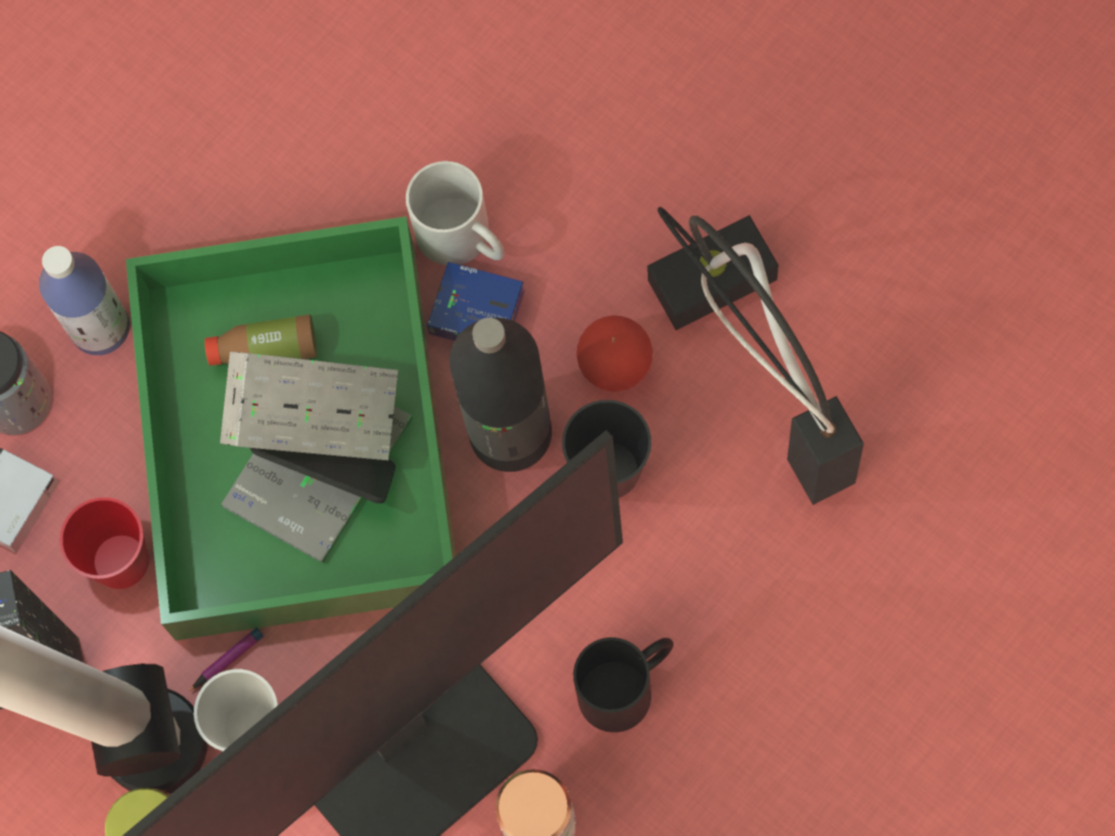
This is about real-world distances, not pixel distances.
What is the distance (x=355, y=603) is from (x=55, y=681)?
436 millimetres

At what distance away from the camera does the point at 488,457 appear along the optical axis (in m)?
2.69

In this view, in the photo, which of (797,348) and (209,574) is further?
(209,574)

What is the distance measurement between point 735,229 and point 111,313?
663 mm

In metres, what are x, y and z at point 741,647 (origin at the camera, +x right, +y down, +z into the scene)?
(0.189, 0.235, 2.649)

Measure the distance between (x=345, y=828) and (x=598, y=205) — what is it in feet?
2.37

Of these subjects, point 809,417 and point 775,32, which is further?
point 775,32

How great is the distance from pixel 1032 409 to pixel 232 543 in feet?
2.79

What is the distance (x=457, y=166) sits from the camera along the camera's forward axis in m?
2.73

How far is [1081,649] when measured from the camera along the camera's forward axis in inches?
103.56

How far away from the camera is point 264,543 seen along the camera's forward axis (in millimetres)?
2705

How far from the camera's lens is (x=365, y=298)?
9.133ft

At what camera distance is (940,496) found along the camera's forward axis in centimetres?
268.7

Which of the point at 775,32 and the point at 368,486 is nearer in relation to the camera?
the point at 368,486

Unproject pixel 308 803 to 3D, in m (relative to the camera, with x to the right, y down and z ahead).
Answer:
(-0.238, 0.369, 2.472)

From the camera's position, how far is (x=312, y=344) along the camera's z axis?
2728 millimetres

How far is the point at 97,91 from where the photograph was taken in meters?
2.88
